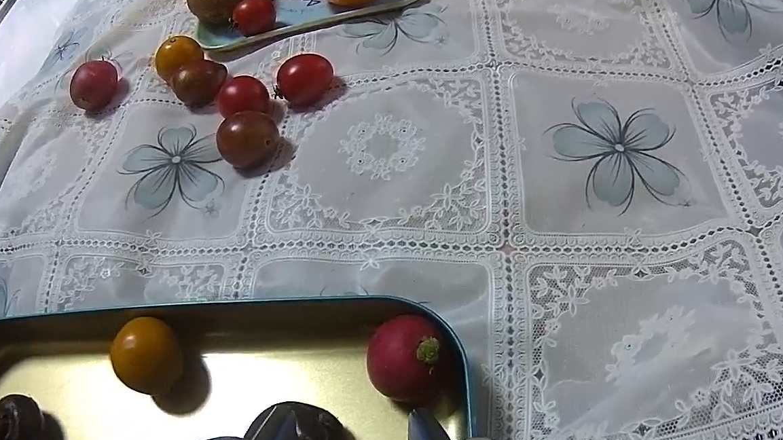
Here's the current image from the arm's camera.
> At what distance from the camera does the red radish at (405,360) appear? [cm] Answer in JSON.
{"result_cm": 20.4}
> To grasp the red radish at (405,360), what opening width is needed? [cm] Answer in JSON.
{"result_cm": 3.6}
